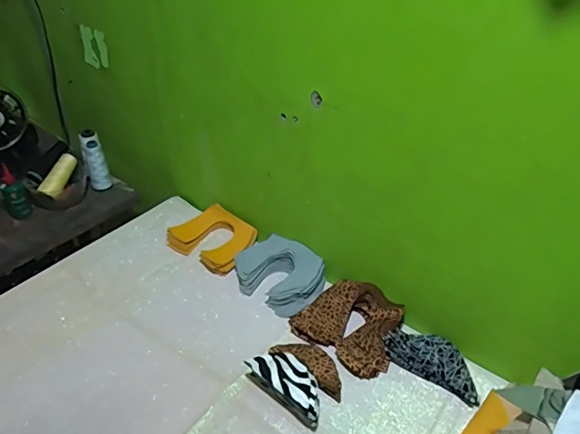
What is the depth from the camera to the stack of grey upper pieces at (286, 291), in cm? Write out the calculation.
Edge pixels: (243, 250), (317, 297)
Real span across the view ≈ 15.7 cm
Span in pixels = √((317 - 243)² + (297 - 250)²) = 88 px
Focal length ≈ 470 px
Distance from the camera = focal length × real span / span in pixels = 470 × 15.7 / 88 = 83.9 cm
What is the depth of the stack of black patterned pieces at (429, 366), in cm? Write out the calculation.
Edge pixels: (383, 339), (477, 392)
Real span across the view ≈ 16.6 cm
Span in pixels = √((477 - 383)² + (392 - 339)²) = 108 px
Distance from the camera = focal length × real span / span in pixels = 470 × 16.6 / 108 = 72.2 cm
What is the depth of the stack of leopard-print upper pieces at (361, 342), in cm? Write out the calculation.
Edge pixels: (298, 312), (386, 371)
Real span across the view ≈ 17.4 cm
Span in pixels = √((386 - 298)² + (371 - 312)²) = 106 px
Distance from the camera = focal length × real span / span in pixels = 470 × 17.4 / 106 = 77.2 cm
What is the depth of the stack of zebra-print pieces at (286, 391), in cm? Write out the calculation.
Edge pixels: (243, 361), (318, 424)
Real span across the view ≈ 13.8 cm
Span in pixels = √((318 - 243)² + (424 - 361)²) = 98 px
Distance from the camera = focal length × real span / span in pixels = 470 × 13.8 / 98 = 66.2 cm
